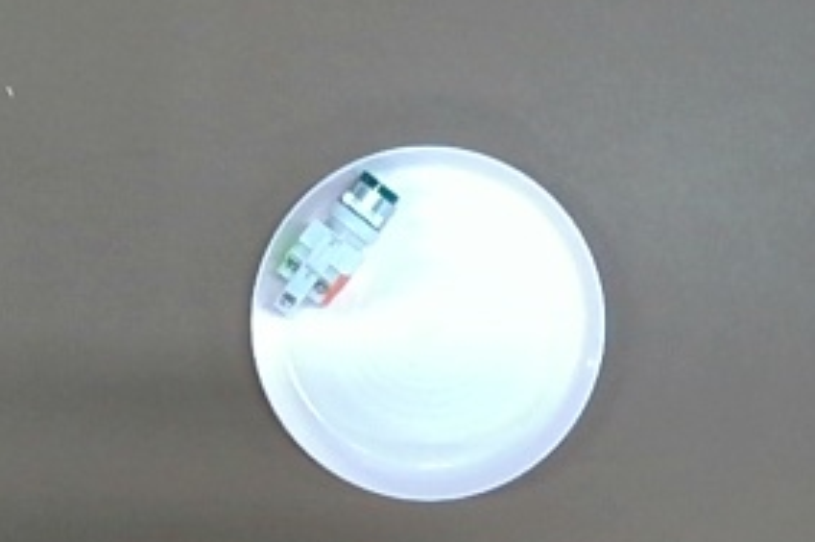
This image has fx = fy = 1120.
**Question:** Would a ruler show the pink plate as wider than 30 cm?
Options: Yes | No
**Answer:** No

